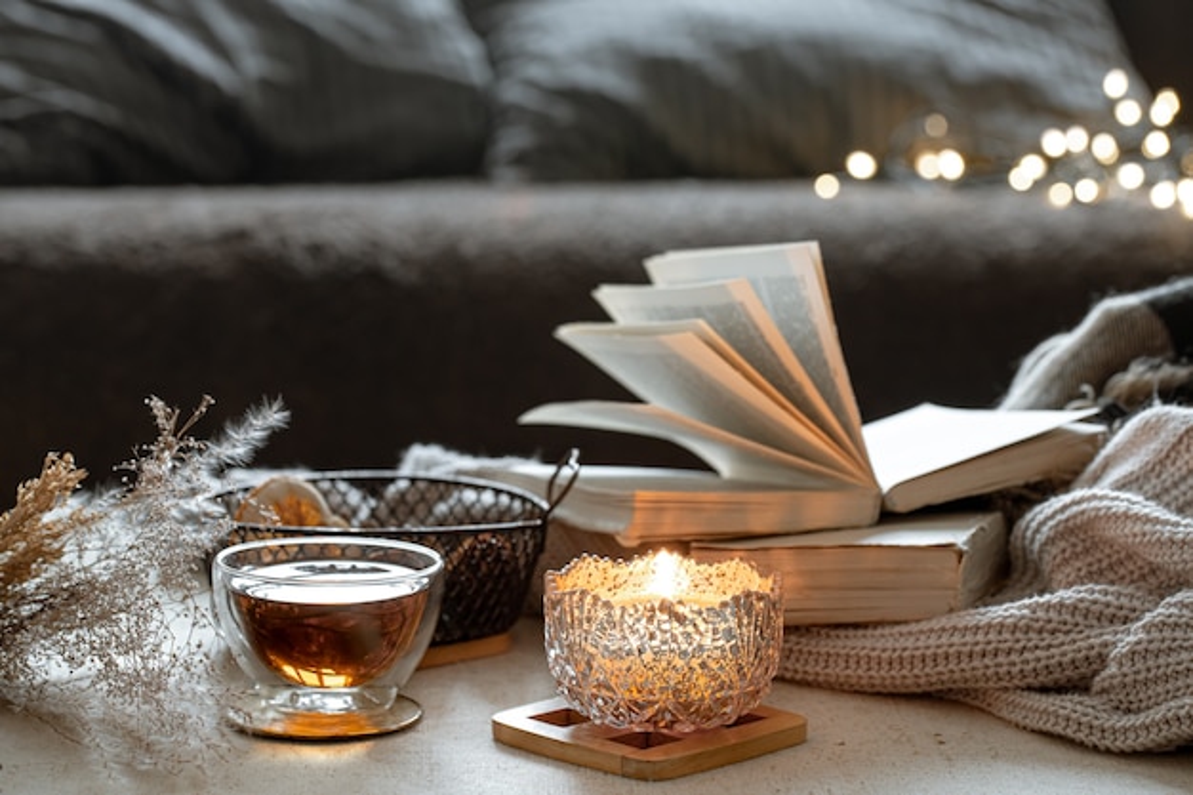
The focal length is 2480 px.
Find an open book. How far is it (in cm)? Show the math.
Location: (770, 408)
Opposite edges: (525, 414), (1079, 466)
Size in the image = √((1079 − 525)² + (466 − 414)²) = 556 px
Real size ≈ 27.4 cm
Depth = focal length × real size / size in the image = 2480 × 27.4 / 556 = 122.2 cm
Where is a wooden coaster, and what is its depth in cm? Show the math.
Location: (645, 748)
Opposite edges: (496, 736), (797, 744)
Size in the image = √((797 − 496)² + (744 − 736)²) = 301 px
Real size ≈ 12.5 cm
Depth = focal length × real size / size in the image = 2480 × 12.5 / 301 = 103.0 cm
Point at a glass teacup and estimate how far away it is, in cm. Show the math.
Location: (326, 631)
Opposite edges: (233, 651), (439, 607)
Size in the image = √((439 − 233)² + (651 − 607)²) = 211 px
Real size ≈ 8.9 cm
Depth = focal length × real size / size in the image = 2480 × 8.9 / 211 = 104.6 cm
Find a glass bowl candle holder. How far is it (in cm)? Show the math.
Location: (662, 639)
Opposite edges: (545, 633), (780, 645)
Size in the image = √((780 − 545)² + (645 − 633)²) = 235 px
Real size ≈ 9.7 cm
Depth = focal length × real size / size in the image = 2480 × 9.7 / 235 = 102.4 cm
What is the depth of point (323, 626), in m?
1.028
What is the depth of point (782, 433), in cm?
121.8
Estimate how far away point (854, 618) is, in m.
1.143
